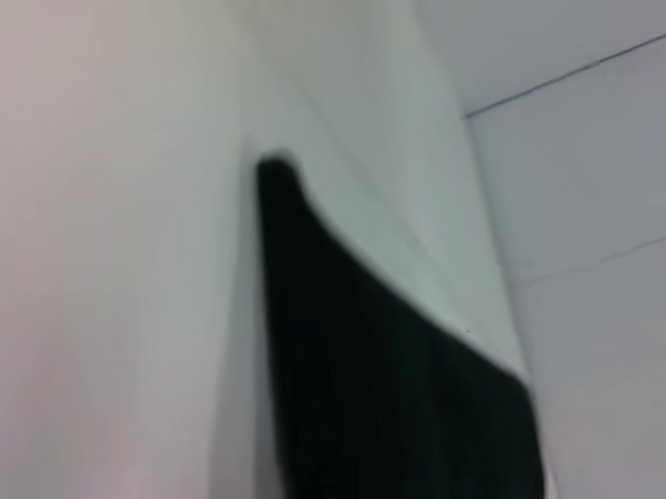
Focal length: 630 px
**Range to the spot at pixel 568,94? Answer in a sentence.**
In this image, the depth of the spot at pixel 568,94 is roughly 47.1 inches.

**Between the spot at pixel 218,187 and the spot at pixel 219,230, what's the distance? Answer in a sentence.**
The spot at pixel 218,187 and the spot at pixel 219,230 sit about 0.9 inches from each other.

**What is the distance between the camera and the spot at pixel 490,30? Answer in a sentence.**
Seen from the camera, the spot at pixel 490,30 lies at a depth of 43.9 inches.

